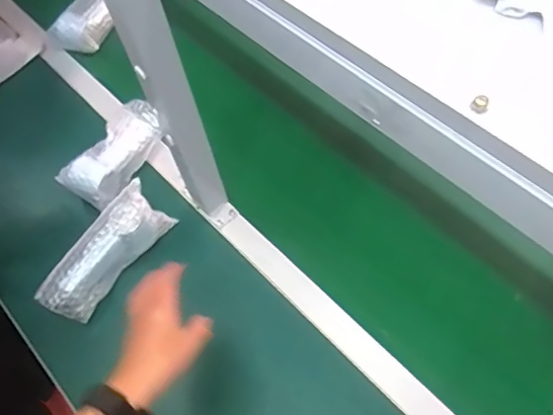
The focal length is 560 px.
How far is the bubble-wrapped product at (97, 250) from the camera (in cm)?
80.1
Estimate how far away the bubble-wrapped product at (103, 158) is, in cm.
89.4
